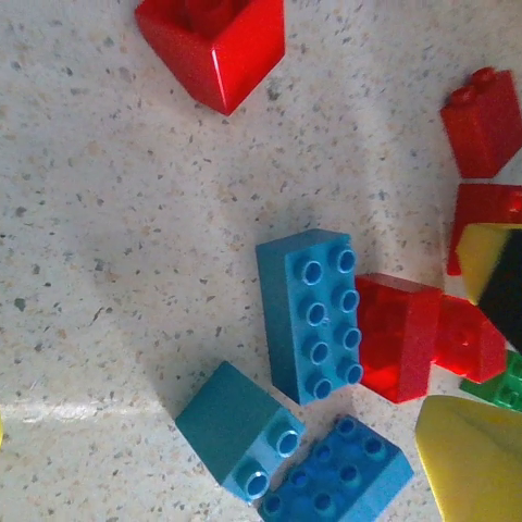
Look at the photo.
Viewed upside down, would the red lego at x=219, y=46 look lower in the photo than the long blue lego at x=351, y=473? Yes
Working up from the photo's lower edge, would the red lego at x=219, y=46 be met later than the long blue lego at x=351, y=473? Yes
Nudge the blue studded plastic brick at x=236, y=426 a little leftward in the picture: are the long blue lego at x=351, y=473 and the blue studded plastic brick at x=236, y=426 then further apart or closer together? Further apart
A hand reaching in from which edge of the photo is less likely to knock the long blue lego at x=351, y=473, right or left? Left
